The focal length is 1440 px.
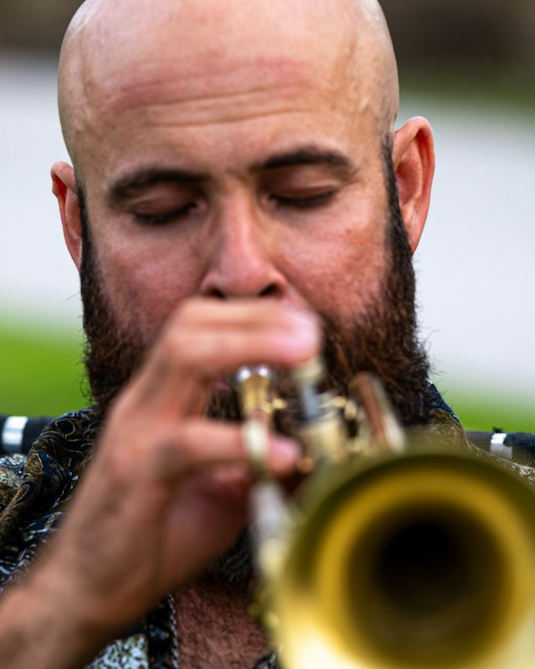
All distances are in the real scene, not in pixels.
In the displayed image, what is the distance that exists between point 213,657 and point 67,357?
952 centimetres

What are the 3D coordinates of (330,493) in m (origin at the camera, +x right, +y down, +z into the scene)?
(0.08, 0.21, 1.86)

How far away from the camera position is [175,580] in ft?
6.93

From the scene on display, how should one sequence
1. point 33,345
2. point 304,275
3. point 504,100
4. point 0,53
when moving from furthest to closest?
point 0,53
point 504,100
point 33,345
point 304,275

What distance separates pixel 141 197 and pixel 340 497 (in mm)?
912

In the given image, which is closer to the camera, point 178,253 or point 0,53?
point 178,253

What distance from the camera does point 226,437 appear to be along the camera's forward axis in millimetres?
1924

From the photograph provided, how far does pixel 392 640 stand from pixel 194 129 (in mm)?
1022

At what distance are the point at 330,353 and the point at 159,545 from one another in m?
0.61

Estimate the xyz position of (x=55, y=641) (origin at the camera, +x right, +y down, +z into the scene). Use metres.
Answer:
(-0.31, 0.45, 2.07)

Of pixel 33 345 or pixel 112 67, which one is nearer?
pixel 112 67

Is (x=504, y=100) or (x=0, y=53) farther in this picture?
(x=0, y=53)

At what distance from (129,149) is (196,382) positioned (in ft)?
2.46

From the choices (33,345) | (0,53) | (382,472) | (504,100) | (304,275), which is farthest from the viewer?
(0,53)

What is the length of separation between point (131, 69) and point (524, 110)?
44.1ft

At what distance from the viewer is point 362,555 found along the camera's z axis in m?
1.94

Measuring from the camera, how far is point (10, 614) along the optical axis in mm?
2101

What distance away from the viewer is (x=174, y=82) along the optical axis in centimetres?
257

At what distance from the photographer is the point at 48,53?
18.7 m

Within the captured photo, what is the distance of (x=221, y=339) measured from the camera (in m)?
1.96

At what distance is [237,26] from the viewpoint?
8.47 feet

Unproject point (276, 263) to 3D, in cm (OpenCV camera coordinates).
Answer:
(2, -12, 248)

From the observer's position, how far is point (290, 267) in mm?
2489
